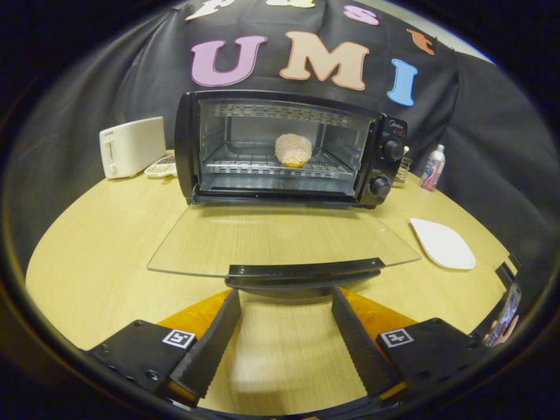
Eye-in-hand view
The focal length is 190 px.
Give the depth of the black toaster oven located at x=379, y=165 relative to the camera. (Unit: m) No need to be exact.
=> It's 0.27 metres away.
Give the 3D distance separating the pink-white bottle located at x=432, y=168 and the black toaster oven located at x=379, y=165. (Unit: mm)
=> 424 millimetres or so.
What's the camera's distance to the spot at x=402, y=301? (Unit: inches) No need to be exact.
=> I'd say 6 inches.
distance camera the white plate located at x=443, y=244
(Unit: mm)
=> Looks like 242 millimetres.
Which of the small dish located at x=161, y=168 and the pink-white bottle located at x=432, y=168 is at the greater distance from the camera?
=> That's the pink-white bottle.
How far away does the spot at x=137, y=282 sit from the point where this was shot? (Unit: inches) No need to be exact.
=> Roughly 6 inches from the viewpoint.
